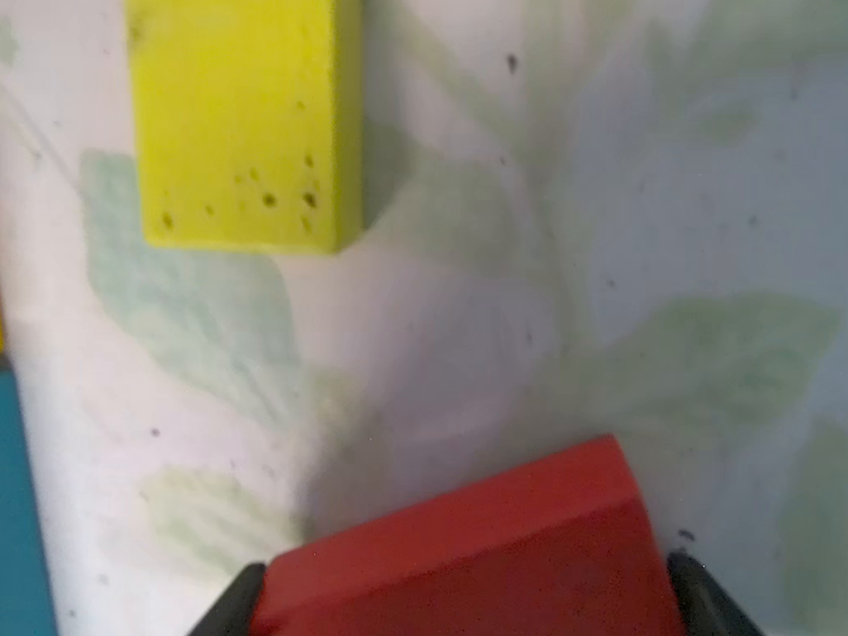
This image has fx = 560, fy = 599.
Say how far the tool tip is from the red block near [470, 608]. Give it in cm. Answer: 1.5 cm from the fingertips.
